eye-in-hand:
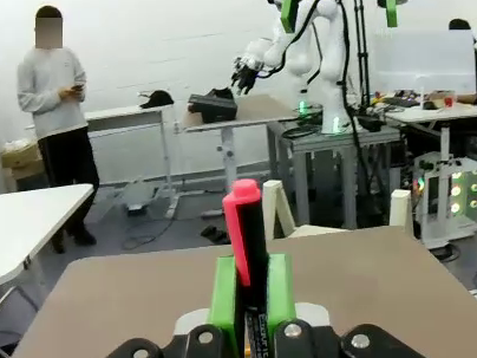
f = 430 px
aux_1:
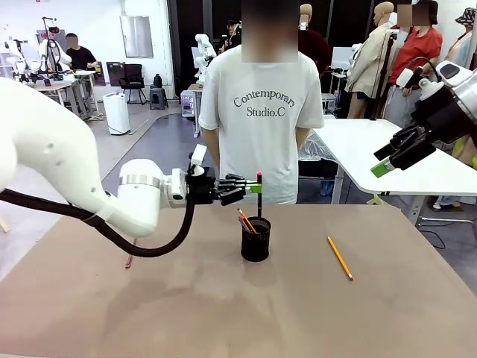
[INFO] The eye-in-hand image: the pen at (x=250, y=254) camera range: 0.14 m.
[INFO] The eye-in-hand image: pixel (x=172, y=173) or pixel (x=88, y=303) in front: Pixel (x=88, y=303).
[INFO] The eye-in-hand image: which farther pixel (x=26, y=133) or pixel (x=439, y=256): Pixel (x=26, y=133).
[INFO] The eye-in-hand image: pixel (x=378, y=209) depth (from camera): 2.60 m.
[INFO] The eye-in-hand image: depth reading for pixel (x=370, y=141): 2.28 m.
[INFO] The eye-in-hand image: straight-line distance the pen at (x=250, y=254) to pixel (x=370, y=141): 2.27 m.
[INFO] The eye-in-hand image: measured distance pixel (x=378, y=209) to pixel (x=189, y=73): 2.26 m.
